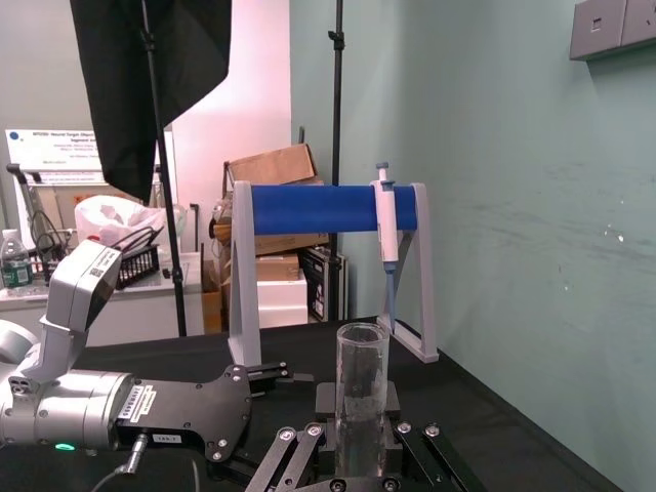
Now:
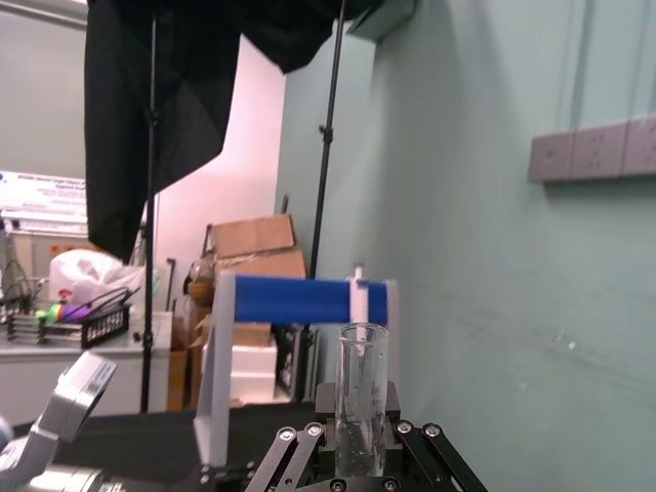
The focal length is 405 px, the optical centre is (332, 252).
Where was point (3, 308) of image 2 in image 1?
[37, 257]
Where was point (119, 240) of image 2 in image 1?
[135, 177]
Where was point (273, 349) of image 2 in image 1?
[303, 281]
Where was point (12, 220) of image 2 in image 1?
[32, 173]
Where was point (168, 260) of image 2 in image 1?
[191, 205]
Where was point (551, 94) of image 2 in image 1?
out of view
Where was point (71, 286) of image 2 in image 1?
[97, 231]
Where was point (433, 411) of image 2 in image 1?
[468, 327]
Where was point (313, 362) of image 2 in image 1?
[343, 288]
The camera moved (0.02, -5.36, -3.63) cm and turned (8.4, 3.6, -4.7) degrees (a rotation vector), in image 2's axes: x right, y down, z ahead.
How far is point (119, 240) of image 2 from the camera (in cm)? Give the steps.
In image 1: (135, 177)
Lens distortion: small
Without the rotation = (135, 177) rotated by (-8.4, -3.6, 4.7) degrees = (111, 219)
Shift in y = 219 - 240 = -21 px
Pixels from centre = 219 - 252 = -33 px
Depth = (focal length × move down - pixels from centre × move ahead) / shift = (405 × (-5.36) - (-33) × (-3.63)) / (-21) = (-2170.8 - 119.79) / (-21) = -2290.59 / (-21) = 109.1 cm
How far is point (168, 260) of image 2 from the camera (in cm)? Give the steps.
In image 1: (191, 205)
Lens distortion: small
Without the rotation = (191, 205) rotated by (-8.4, -3.6, 4.7) degrees = (165, 252)
Shift in y = 252 - 260 = -8 px, too small to triangulate
Estimated depth ≈ 254.7 cm
